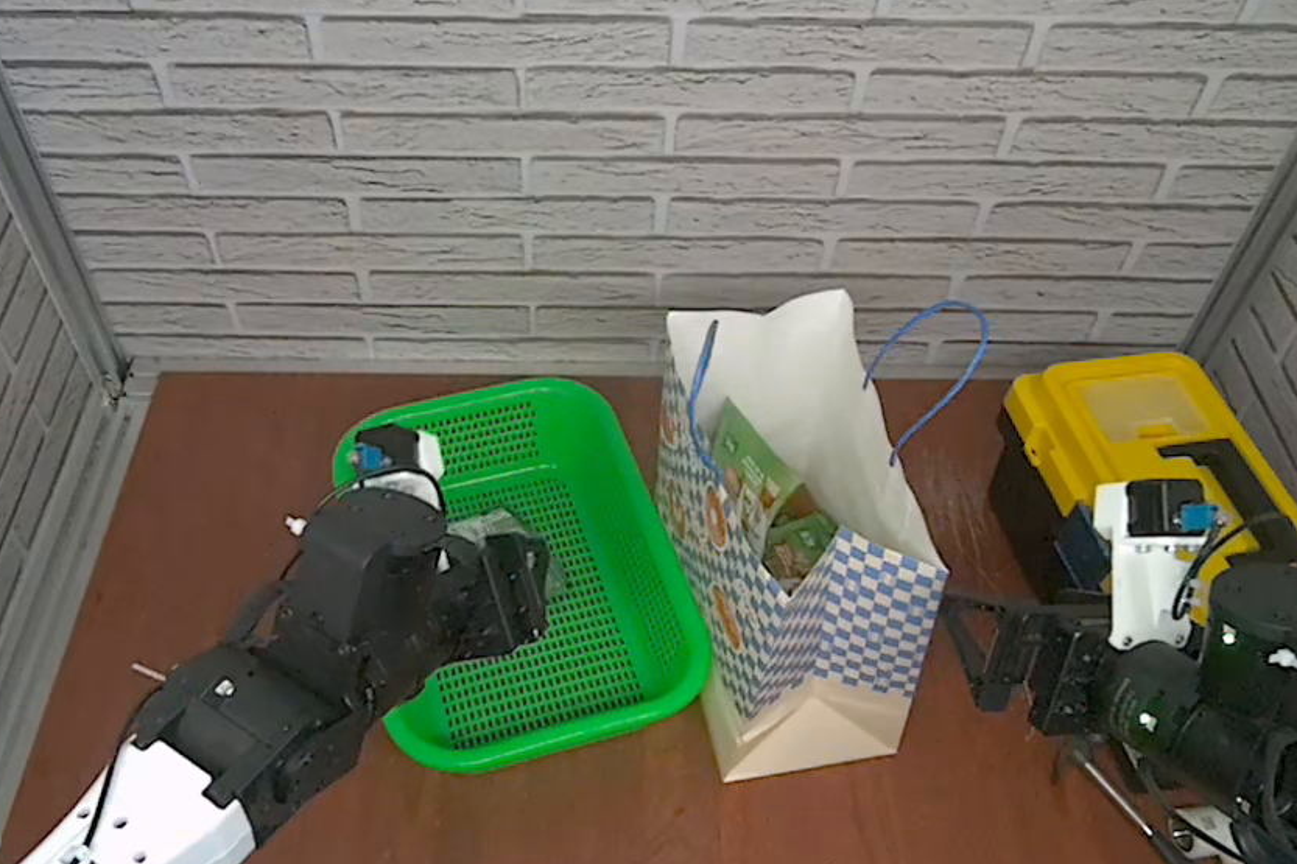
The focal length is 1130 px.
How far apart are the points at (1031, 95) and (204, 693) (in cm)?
87.6
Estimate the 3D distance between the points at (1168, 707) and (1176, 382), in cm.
51.5
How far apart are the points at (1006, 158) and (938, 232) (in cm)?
9.6
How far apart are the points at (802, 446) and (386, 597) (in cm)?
59.0
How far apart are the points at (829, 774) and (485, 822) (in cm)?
28.8
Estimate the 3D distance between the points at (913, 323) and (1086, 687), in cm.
30.2
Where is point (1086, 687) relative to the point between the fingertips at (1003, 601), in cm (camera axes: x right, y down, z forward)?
1.0, 3.6, -9.6
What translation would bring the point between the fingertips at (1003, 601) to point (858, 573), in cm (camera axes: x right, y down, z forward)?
-7.3, -1.1, 7.6
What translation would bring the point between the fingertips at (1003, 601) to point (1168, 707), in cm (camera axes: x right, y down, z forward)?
3.4, 3.9, -13.5
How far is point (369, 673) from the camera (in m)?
0.57
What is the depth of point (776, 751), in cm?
93.1
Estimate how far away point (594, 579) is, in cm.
105.5
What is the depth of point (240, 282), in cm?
117.4
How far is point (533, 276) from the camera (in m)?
1.17
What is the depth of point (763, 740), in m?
0.91
